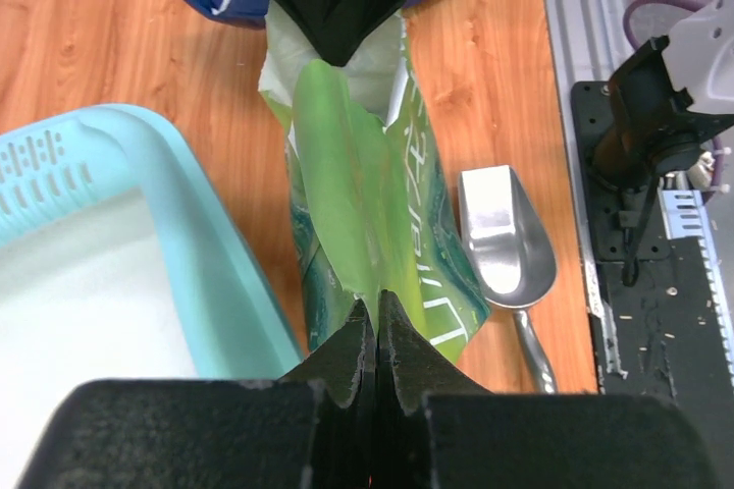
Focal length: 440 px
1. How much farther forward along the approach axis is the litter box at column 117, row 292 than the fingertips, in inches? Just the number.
5.9
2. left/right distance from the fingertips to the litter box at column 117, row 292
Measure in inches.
left 9.9
